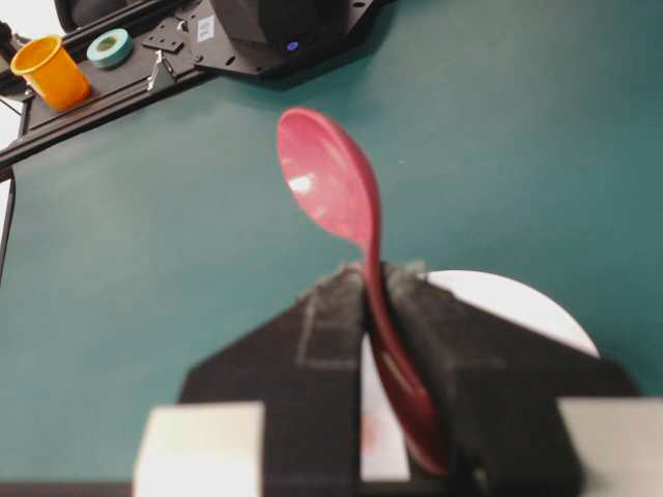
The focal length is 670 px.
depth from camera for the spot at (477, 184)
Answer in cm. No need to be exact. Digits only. 47
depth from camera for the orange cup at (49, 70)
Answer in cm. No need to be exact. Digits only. 68
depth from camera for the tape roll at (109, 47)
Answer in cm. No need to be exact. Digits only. 76
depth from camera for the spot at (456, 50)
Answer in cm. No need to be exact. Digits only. 56
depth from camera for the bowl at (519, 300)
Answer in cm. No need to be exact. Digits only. 34
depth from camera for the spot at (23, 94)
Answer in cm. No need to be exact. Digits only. 77
